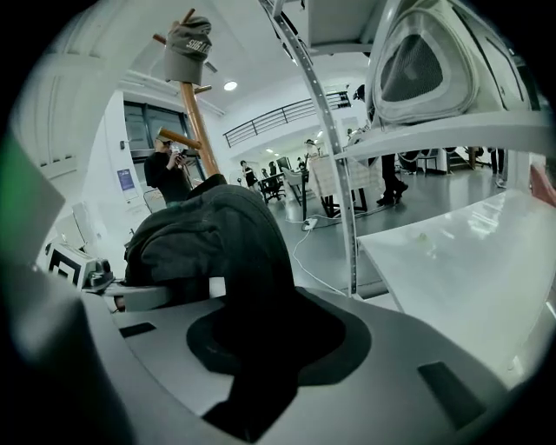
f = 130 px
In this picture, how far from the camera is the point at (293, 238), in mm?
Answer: It's roughly 1476 mm from the lens.
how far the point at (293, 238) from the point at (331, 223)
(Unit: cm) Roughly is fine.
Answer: My estimate is 49 cm.
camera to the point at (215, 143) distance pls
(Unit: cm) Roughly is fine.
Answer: 487 cm from the camera.
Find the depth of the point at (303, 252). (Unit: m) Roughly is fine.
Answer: Depth: 1.18 m.
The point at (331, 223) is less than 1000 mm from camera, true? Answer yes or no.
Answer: No.
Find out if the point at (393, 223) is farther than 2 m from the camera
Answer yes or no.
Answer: No.
